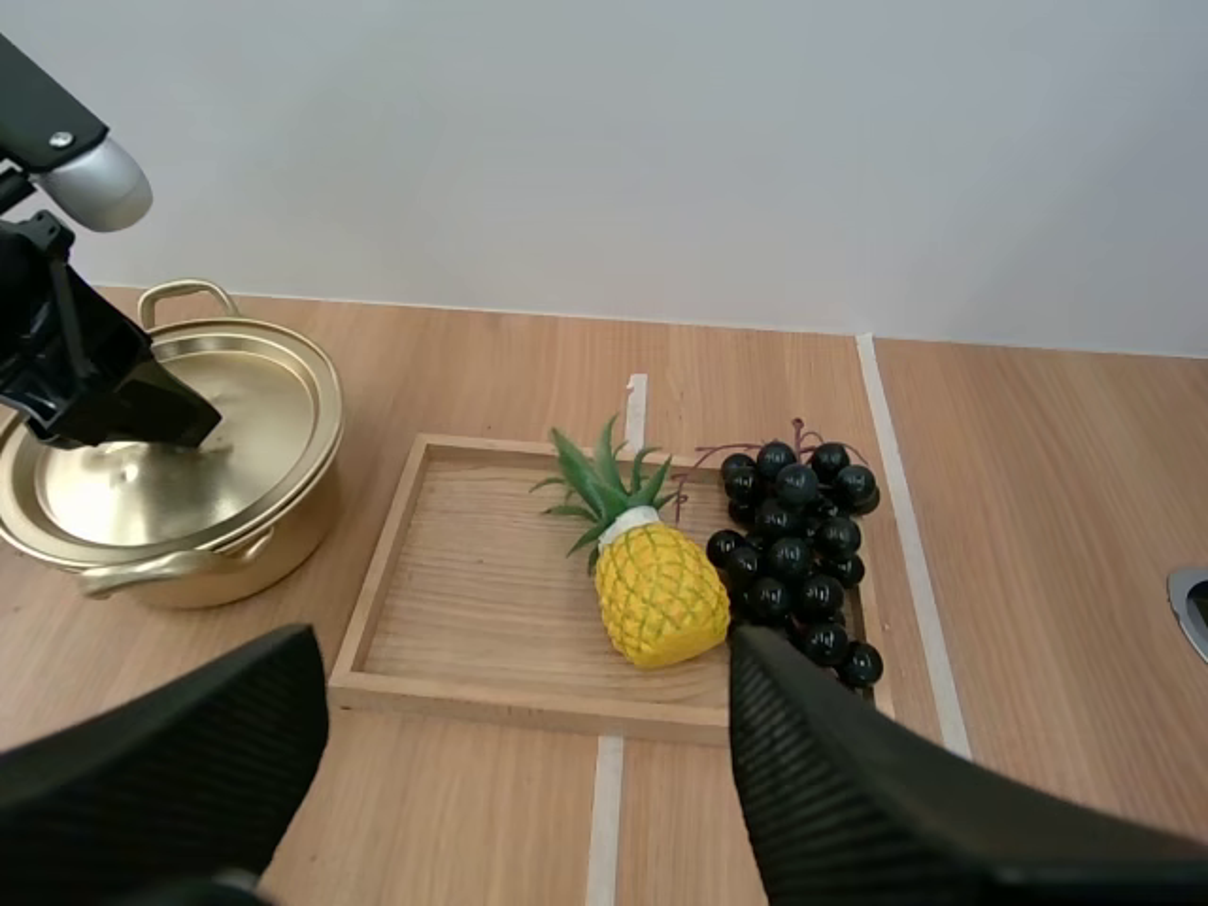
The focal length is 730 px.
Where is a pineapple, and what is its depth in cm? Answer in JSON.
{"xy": [665, 608], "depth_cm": 32.2}
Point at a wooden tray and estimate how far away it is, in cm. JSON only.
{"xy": [476, 623], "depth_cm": 37.6}
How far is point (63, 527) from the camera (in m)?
0.338
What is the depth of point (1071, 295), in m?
0.501
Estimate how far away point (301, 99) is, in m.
0.438
